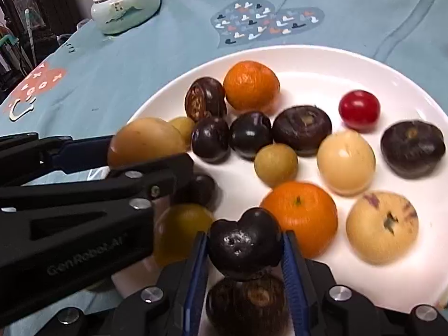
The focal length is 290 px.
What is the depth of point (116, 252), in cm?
7.9
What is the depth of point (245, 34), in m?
0.357
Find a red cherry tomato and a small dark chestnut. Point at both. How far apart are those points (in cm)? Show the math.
Red cherry tomato: pixel (359, 109), depth ≈ 20.0 cm
Small dark chestnut: pixel (243, 243), depth ≈ 10.7 cm
Difference across the image ≈ 11.0 cm
Depth difference = 20.0 - 10.7 = 9.3 cm
Total distance = sqrt(difference across the image^2 + depth difference^2) = sqrt(11.0^2 + 9.3^2) = 14.4 cm
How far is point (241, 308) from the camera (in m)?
0.125
